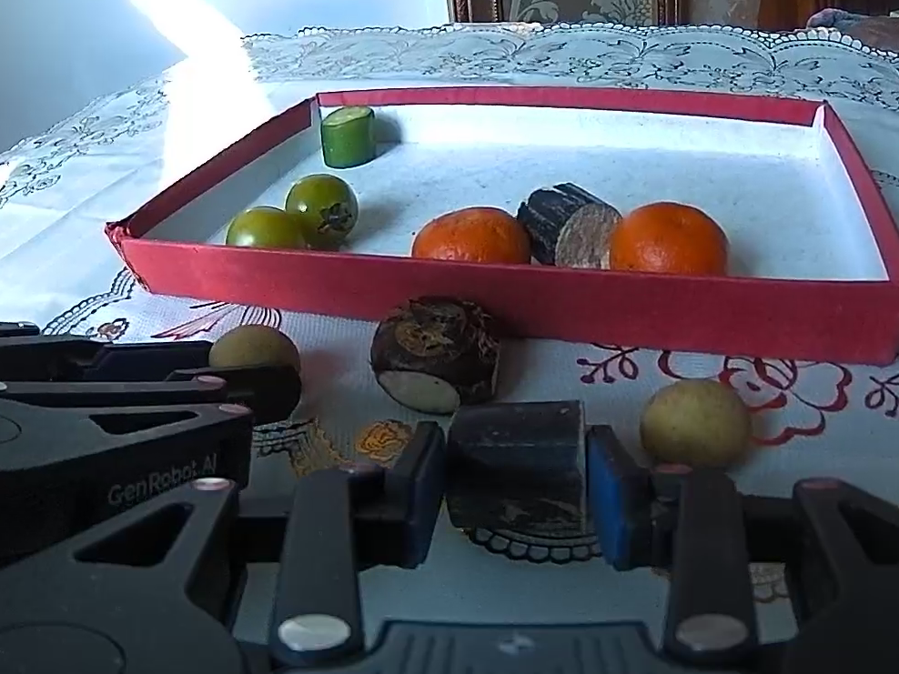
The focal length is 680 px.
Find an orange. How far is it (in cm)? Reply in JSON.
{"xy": [661, 236], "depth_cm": 22.5}
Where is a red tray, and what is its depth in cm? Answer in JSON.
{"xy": [778, 171], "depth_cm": 33.6}
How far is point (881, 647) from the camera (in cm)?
4.9
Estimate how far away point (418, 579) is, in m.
0.156
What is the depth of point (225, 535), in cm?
7.7
